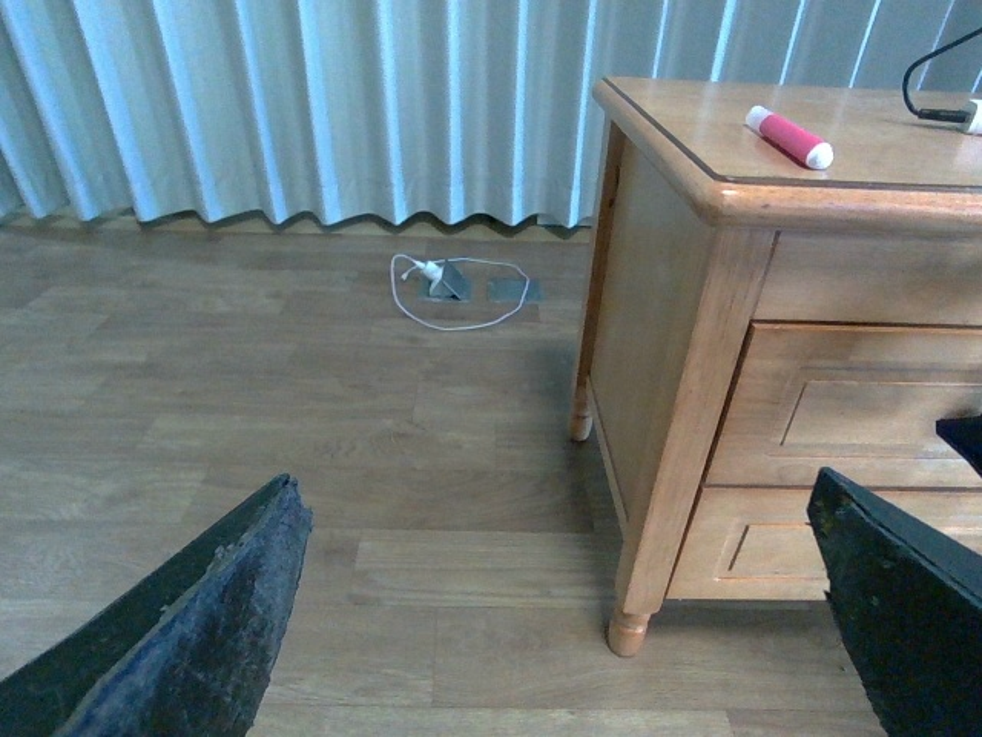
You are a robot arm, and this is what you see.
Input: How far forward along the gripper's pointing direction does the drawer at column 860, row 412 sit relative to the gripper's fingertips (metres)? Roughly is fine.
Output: Approx. 0.29 m.
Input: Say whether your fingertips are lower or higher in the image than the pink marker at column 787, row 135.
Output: In the image, the fingertips appear lower than the pink marker at column 787, row 135.
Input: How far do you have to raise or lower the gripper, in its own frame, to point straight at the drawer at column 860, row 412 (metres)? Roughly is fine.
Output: Go 0.18 m down.
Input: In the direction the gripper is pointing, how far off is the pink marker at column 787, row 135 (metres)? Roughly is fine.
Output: 0.34 m along the approach axis.
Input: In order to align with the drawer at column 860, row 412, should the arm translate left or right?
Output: The drawer at column 860, row 412? right.
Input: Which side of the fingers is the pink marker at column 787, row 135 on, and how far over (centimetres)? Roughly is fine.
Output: Just about 19 cm to the right.
